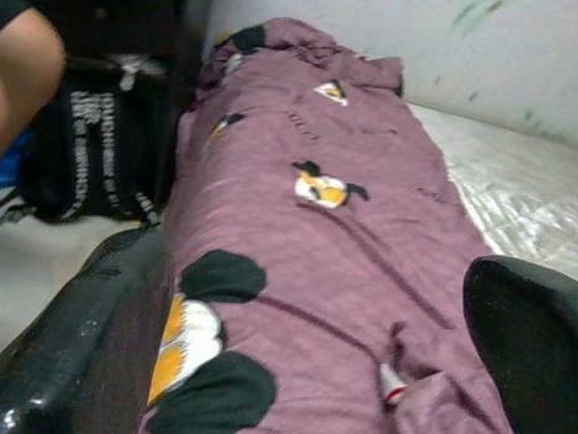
Which one's further back, the black bag @ 97,146 or pixel 423,122? Return JSON.
=> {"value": "pixel 423,122"}
Out of pixel 90,264 and pixel 128,180, which is closer in? Return JSON.
=> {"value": "pixel 90,264"}
Give me the range from the camera to pixel 265,364. (in mm) Return JSON.
=> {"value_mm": 416}
What's the camera's distance to pixel 498,197 (mm)? Return JSON.
=> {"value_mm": 976}
Checking: how far is pixel 498,197 from the black bag @ 97,146 (mm)? Return JSON.
=> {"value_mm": 855}
Does pixel 262,323 fall at a range of less than 1000 millimetres from the camera? Return JSON.
=> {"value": true}
